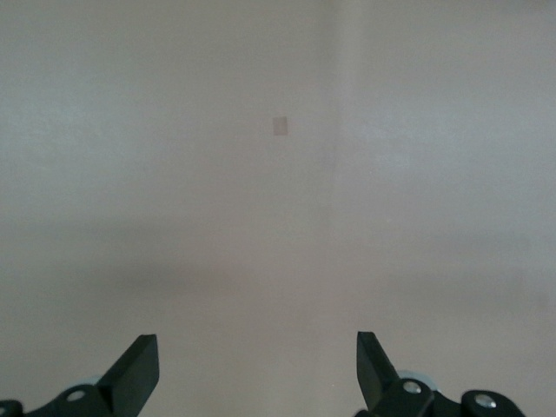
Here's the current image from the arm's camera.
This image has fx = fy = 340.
What depth does the camera see the spot at (268, 397) at?
614 millimetres

What depth would a depth sensor at the camera report for the spot at (140, 49)?
532 millimetres

How much distance lies between the spot at (253, 274) and the spot at (200, 53), point to point?
375 millimetres

depth of the spot at (418, 98)
560 millimetres

Is the spot at (83, 79) less than 800 millimetres away from where the picture was taken? Return a boolean.
True

Depth estimate for the spot at (200, 53), please.
537 millimetres

Camera distance of the spot at (253, 274)?
584 millimetres

